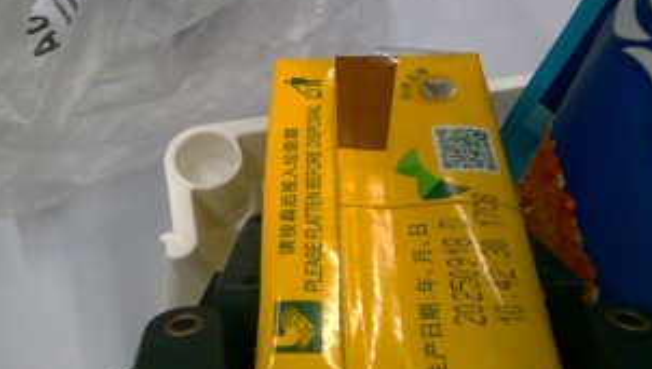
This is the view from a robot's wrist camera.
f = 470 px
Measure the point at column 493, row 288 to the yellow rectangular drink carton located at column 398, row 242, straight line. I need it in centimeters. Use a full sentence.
The estimated distance from the yellow rectangular drink carton located at column 398, row 242 to the point at column 493, row 288 is 1.6cm.

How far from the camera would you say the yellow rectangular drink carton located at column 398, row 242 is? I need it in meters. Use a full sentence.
Along the camera's viewing axis, the yellow rectangular drink carton located at column 398, row 242 is 0.073m out.

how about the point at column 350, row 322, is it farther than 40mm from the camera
Yes.

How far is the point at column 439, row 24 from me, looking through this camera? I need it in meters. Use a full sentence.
The camera is separated from the point at column 439, row 24 by 0.269m.

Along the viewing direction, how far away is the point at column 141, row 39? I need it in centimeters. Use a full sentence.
The point at column 141, row 39 lies at roughly 13.3cm from the camera.

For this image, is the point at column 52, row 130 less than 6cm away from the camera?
No.

